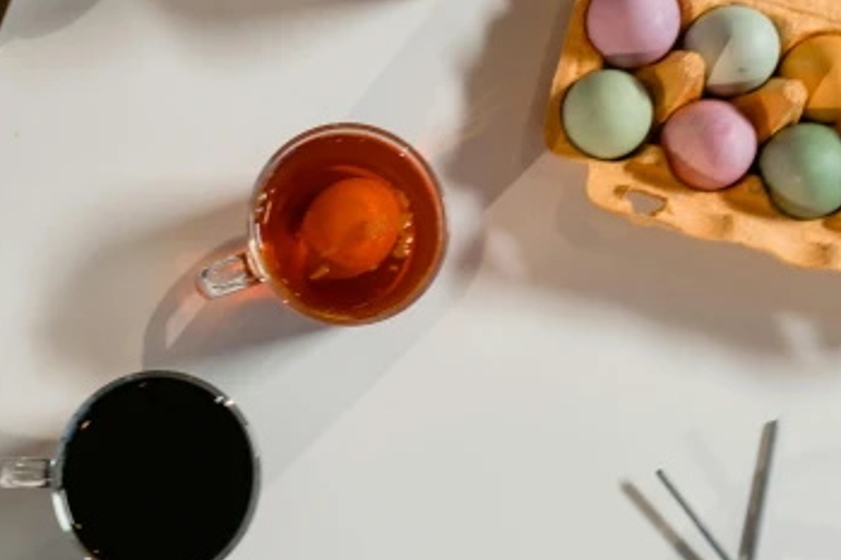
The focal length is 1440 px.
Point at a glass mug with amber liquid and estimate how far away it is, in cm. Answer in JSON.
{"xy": [340, 227], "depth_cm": 63.8}
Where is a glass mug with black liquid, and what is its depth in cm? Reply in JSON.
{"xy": [150, 477], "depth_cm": 62.1}
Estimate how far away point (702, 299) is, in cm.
66.2
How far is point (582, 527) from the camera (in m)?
0.649
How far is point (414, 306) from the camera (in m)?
0.654
